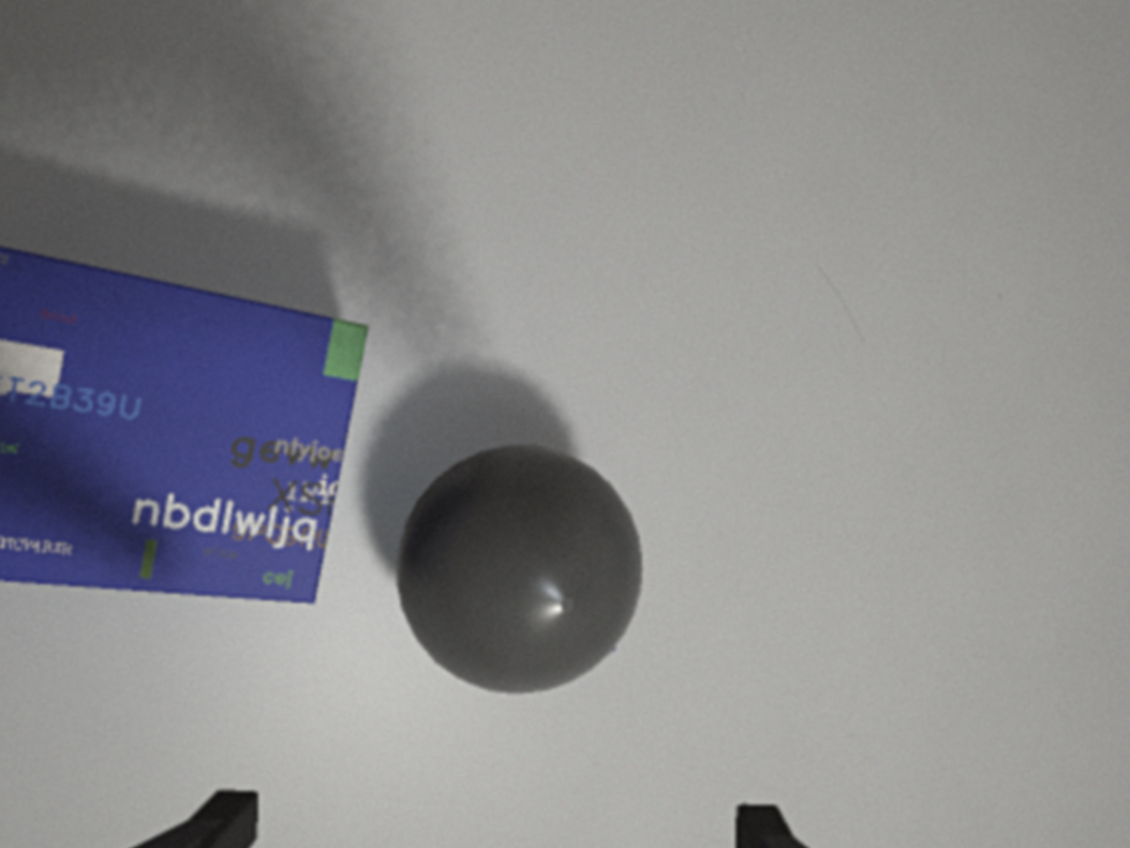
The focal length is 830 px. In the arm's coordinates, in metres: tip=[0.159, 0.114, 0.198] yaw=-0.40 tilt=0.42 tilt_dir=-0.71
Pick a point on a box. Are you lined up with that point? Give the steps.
Box: at (107, 430)
Where the gripper would land: (374, 595)
Gap right in the image ~ -0.062 m
Gap up in the image ~ 0.055 m
Image right, in the arm's axes = (cos(yaw), sin(yaw)) = (cos(-0.40), sin(-0.40)) = (0.921, -0.389)
Image up, in the arm's axes = (-sin(yaw), cos(yaw)) = (0.389, 0.921)
Move = gap right * image right + gap up * image up = -0.062 * (0.921, -0.389) + 0.055 * (0.389, 0.921) = (-0.036, 0.075) m
New position = tip + move = (0.159, 0.114) + (-0.036, 0.075) = (0.123, 0.189) m
Length of the move = sqrt((-0.036)**2 + 0.075**2) = 0.083 m
Lined up (within 0.02 m)? 0.083 >= 0.02, so no
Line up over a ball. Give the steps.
Ball: at (518, 569)
Where the gripper would land: (374, 595)
Gap right in the image ~ 0.023 m
Gap up in the image ~ 0.024 m
Image right, in the arm's axes = (cos(yaw), sin(yaw)) = (cos(-0.40), sin(-0.40)) = (0.921, -0.389)
Image up, in the arm's axes = (-sin(yaw), cos(yaw)) = (0.389, 0.921)
Move = gap right * image right + gap up * image up = 0.023 * (0.921, -0.389) + 0.024 * (0.389, 0.921) = (0.031, 0.013) m
New position = tip + move = (0.159, 0.114) + (0.031, 0.013) = (0.190, 0.127) m
Length of the move = sqrt(0.031**2 + 0.013**2) = 0.034 m
Lined up before moving (within 0.02 m)? 0.034 >= 0.02, so no
